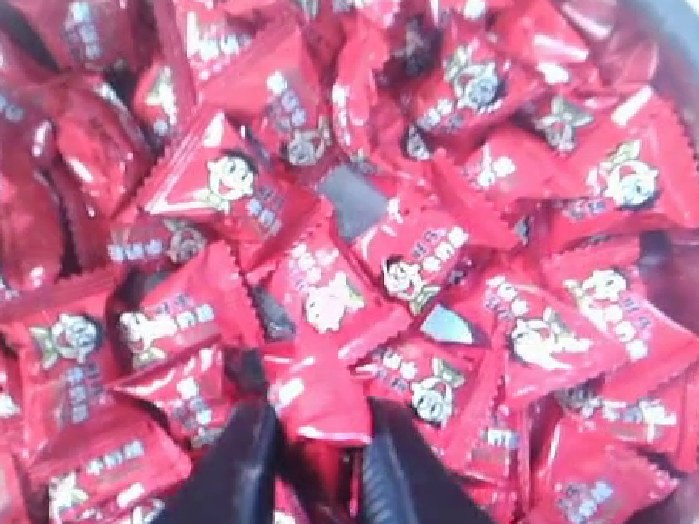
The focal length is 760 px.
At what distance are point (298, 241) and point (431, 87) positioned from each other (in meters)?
0.052

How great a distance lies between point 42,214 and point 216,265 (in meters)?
0.045

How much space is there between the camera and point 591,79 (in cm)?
18.9

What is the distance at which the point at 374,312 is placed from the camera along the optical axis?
0.190 metres

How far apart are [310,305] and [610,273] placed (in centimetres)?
7.7

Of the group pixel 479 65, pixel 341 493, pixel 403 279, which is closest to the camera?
pixel 341 493

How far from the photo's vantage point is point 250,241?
0.195 metres

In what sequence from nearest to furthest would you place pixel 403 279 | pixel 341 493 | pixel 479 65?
pixel 341 493 < pixel 479 65 < pixel 403 279

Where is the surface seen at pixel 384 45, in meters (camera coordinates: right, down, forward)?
(0.008, -0.049, 0.172)

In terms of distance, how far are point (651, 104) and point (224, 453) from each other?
0.454ft

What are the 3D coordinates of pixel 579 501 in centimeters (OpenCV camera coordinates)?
(5.8, 6.0, 19.6)

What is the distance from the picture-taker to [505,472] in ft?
0.643

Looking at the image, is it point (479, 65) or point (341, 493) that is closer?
point (341, 493)

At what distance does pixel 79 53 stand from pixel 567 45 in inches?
4.70

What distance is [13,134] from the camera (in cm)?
18.5

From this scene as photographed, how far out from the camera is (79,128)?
7.05 inches

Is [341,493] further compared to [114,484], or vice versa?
[114,484]

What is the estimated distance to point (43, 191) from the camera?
17.9 centimetres

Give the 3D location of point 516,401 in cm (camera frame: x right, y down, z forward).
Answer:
(4.2, 3.5, 19.3)

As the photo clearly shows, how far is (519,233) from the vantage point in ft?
0.667

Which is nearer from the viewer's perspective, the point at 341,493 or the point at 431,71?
the point at 341,493

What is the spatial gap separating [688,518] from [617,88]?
0.105 m

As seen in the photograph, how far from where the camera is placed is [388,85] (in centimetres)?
18.4
